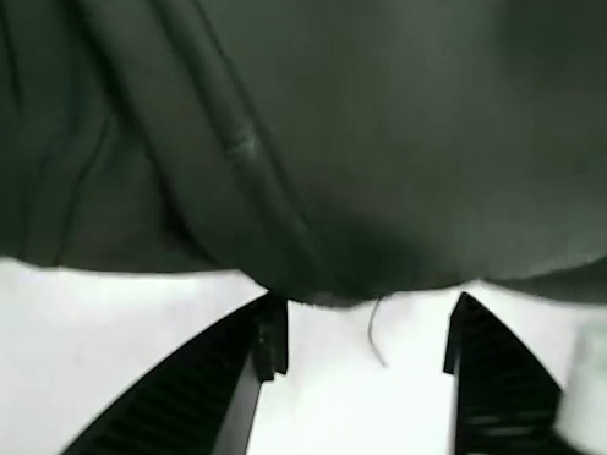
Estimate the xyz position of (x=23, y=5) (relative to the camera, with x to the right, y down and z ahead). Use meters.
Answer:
(-0.057, -0.045, 0.115)

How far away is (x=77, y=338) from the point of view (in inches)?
5.81

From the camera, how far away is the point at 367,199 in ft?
0.427

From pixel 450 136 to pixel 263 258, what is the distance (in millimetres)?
52

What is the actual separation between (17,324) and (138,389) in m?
0.066

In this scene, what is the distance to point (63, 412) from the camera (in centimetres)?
15.9

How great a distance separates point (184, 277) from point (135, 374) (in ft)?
0.117

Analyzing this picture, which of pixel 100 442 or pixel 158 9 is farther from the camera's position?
pixel 158 9

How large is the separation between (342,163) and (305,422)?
0.258 ft

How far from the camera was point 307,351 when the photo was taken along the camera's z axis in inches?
5.85

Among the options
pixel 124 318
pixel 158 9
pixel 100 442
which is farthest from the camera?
pixel 124 318

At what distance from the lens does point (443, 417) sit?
15.9cm

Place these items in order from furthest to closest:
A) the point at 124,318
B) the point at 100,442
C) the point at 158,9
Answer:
the point at 124,318, the point at 158,9, the point at 100,442

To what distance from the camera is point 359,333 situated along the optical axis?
0.146m

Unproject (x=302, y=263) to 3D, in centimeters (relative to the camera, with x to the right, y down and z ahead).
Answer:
(0.0, 0.9, 13.0)

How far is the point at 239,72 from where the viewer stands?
122 mm

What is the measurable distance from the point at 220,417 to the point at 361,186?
62 millimetres

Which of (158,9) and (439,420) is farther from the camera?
(439,420)

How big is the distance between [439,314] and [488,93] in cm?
5.6

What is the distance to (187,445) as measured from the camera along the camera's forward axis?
0.086 meters

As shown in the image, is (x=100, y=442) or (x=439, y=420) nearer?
(x=100, y=442)

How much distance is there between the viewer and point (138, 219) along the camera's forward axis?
12.8 centimetres

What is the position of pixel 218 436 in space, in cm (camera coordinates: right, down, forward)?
(-1.4, 3.3, 8.8)
